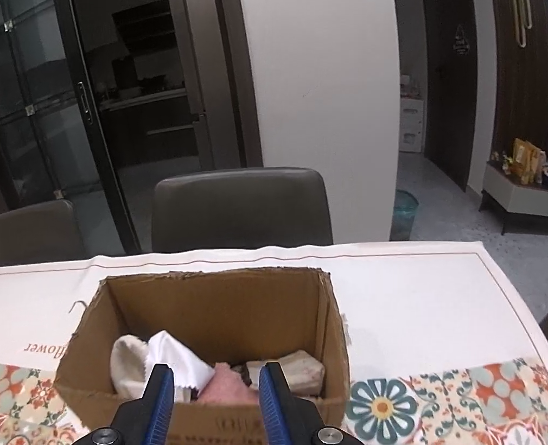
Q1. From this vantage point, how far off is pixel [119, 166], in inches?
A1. I'd say 131.5 in.

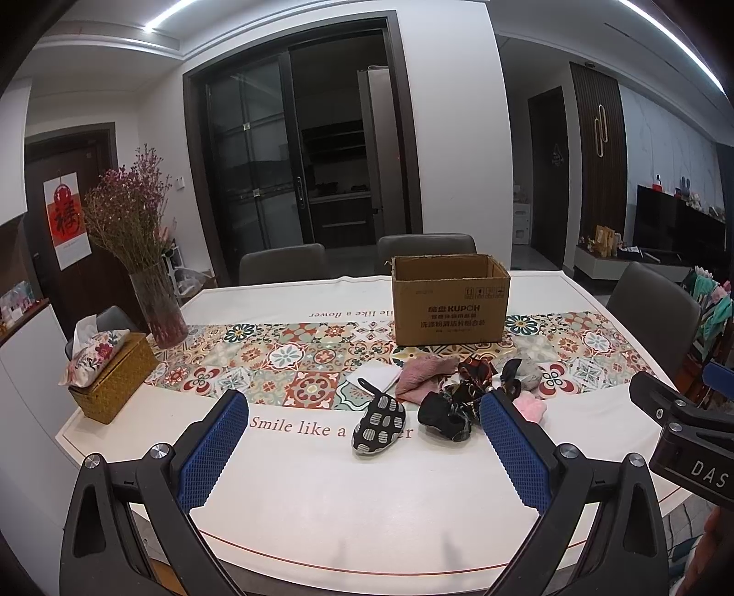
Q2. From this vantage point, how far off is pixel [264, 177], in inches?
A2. I'd say 66.9 in.

